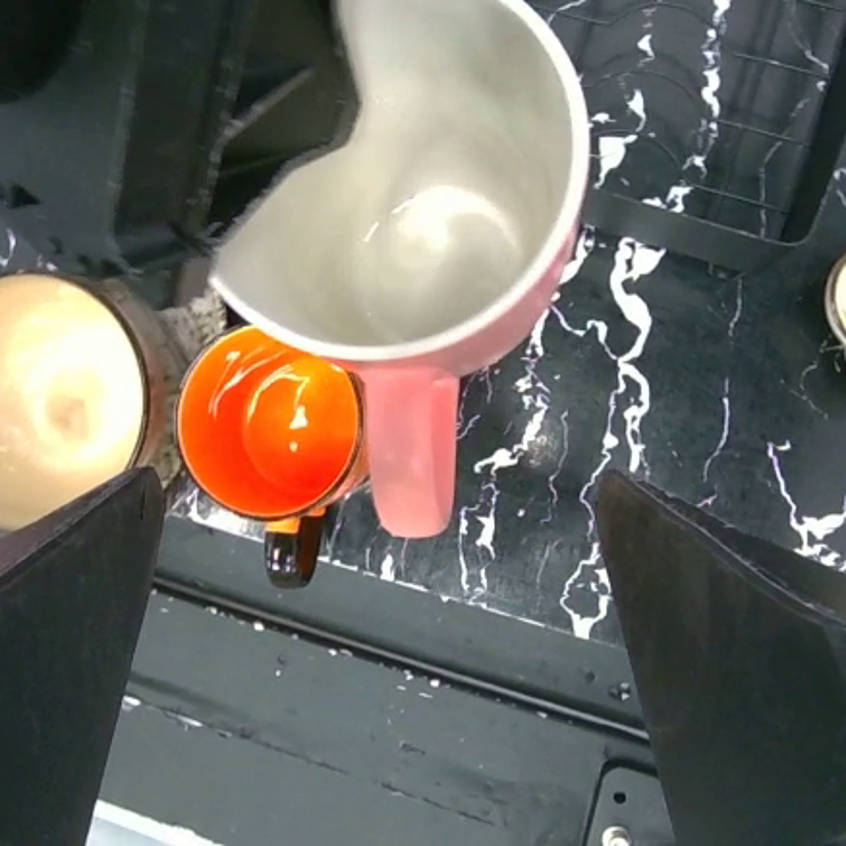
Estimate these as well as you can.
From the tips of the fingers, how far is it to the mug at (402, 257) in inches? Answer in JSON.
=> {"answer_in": 3.7}
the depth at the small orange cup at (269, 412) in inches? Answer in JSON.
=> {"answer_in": 16.1}
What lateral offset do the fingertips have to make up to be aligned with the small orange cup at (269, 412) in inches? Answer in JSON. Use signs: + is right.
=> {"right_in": -2.4}
